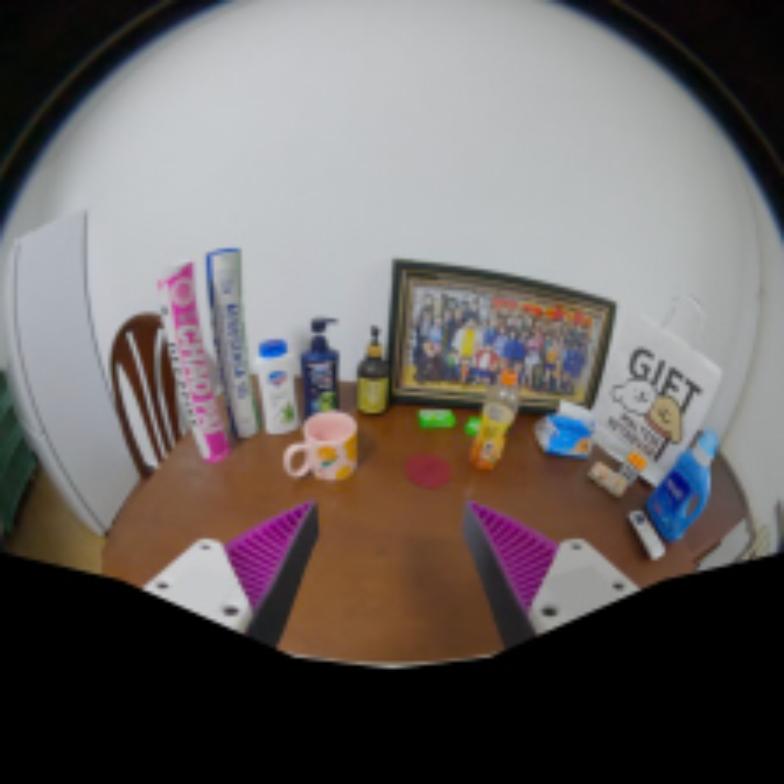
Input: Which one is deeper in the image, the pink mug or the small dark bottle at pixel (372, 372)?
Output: The small dark bottle is more distant.
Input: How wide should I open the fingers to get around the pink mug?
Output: 0.111 metres wide.
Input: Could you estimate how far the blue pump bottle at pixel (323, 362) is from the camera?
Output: I'd estimate 0.608 metres.
